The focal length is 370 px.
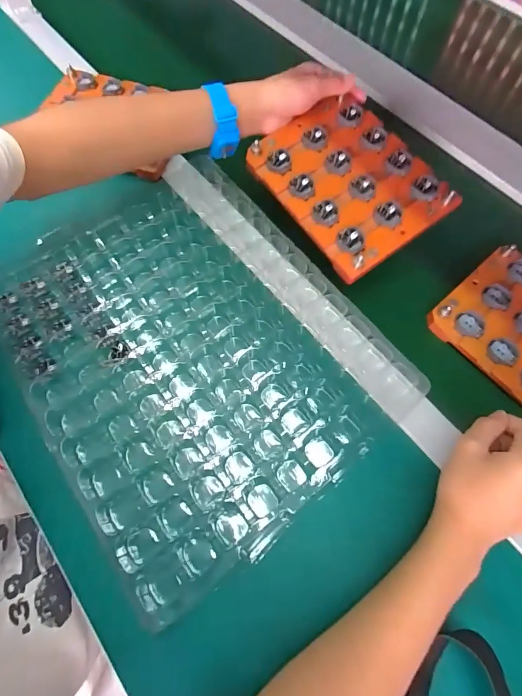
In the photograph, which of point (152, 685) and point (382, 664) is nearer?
point (382, 664)

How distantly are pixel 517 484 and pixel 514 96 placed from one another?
879 mm

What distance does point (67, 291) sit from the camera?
1.266 feet

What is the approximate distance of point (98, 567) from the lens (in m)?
0.367

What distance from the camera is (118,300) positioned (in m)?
0.385

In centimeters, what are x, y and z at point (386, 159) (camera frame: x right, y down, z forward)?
(13.6, -20.6, 39.2)

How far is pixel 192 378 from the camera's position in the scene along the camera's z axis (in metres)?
0.365

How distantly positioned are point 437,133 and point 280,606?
1.974 feet

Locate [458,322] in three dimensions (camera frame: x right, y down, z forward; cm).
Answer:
(20.7, -2.8, 38.9)

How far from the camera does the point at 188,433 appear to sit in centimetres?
34.4

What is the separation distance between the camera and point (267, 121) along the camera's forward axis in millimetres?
395

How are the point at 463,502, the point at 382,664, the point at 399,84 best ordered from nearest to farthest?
the point at 382,664, the point at 463,502, the point at 399,84

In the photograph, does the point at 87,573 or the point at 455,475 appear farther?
the point at 87,573

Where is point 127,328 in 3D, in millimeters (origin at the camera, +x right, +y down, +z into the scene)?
(-138, -21, 375)

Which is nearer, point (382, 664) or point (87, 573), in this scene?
point (382, 664)

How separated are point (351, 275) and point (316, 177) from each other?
0.392 ft

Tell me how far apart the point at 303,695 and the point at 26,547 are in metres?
0.228

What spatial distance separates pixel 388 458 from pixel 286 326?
0.157 m

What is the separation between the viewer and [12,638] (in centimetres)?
25.8

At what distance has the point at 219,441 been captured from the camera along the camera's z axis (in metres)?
0.344

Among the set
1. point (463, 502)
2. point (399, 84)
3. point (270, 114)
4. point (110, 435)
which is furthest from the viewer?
point (399, 84)

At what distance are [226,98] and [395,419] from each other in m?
0.363

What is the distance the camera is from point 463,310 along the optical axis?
39.6 cm
